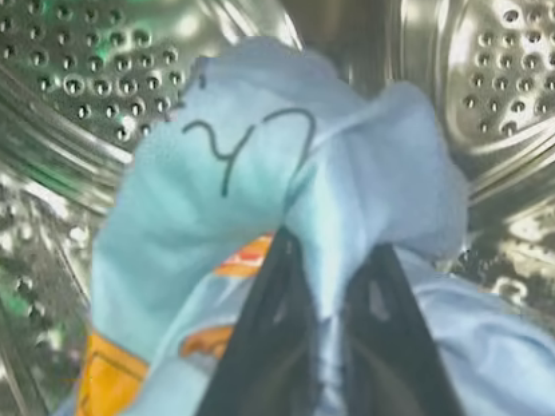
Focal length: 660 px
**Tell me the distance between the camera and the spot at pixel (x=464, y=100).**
Roughly 39.8 cm from the viewpoint.

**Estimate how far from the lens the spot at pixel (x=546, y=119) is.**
40.0 cm from the camera.

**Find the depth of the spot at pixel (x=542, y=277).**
It's about 38.5 cm away.

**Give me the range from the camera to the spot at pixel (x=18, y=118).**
I'd estimate 40.5 cm.

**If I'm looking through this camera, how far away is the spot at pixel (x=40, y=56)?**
About 39.3 cm from the camera.

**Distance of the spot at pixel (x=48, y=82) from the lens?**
Looks like 40.2 cm.

